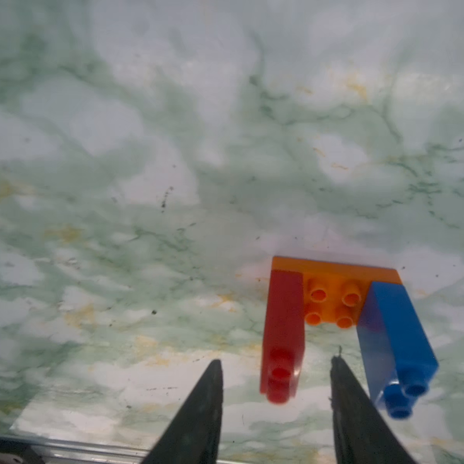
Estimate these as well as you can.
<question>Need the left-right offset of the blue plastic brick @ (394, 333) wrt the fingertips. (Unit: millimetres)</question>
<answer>43 mm right, more or less.</answer>
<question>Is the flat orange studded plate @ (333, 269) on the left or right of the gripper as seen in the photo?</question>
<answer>Right, as far as I can tell.</answer>
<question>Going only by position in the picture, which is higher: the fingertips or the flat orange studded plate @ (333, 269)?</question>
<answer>The flat orange studded plate @ (333, 269) is higher in the picture.</answer>
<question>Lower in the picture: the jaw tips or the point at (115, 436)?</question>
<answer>The point at (115, 436) is lower in the picture.</answer>
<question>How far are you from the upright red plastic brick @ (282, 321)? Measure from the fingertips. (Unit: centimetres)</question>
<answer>Distance is 1.8 cm.</answer>
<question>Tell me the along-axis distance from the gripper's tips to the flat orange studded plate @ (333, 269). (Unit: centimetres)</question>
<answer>Close to 4.2 cm.</answer>
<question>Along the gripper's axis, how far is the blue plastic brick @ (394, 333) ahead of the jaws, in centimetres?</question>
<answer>About 1.1 cm, forward only.</answer>
